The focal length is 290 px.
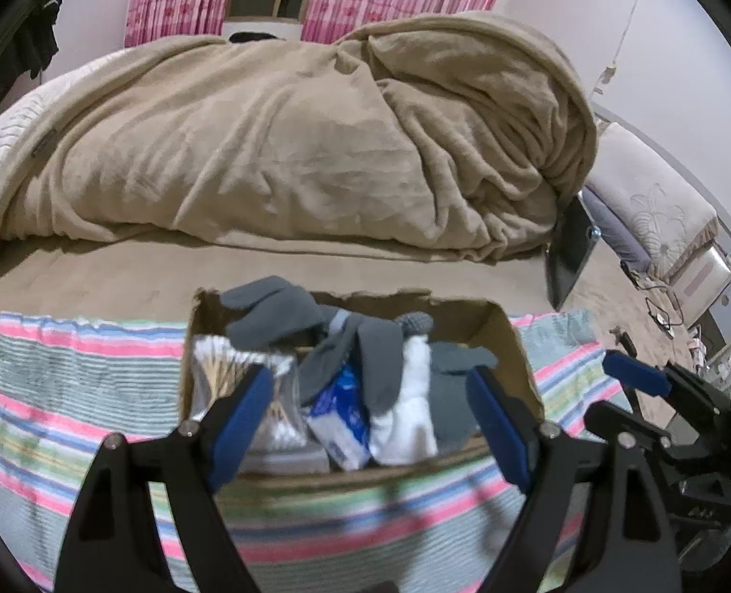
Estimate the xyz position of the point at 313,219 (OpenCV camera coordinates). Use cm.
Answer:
(-6.2, -9.2, 34.1)

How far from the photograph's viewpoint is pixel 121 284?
0.253 meters

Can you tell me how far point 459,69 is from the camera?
0.296 meters

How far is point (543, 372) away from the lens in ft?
1.015

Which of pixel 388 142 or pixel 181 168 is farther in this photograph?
pixel 388 142

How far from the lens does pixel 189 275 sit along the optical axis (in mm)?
293

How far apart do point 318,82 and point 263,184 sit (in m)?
0.222

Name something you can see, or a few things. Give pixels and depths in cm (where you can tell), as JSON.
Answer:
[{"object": "blue-and-white packet", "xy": [340, 415], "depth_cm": 16.2}, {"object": "white sock", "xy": [417, 396], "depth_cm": 17.2}, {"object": "rumpled beige blanket", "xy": [297, 142], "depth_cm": 29.0}, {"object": "open cardboard box", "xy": [505, 336], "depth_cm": 24.1}, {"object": "striped towel", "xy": [82, 367]}]

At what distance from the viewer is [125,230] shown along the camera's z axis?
28.7 cm

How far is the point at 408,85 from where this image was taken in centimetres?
34.9

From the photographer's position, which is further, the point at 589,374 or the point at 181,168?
the point at 589,374

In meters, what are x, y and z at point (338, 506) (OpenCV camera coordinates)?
(-0.020, 0.153, 0.173)

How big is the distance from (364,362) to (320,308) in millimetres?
46

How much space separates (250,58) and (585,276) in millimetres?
854

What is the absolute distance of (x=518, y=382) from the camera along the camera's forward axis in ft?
0.710

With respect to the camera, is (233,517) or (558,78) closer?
(233,517)

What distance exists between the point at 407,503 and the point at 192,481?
0.614 feet

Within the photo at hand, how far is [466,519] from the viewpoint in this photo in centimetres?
17.7
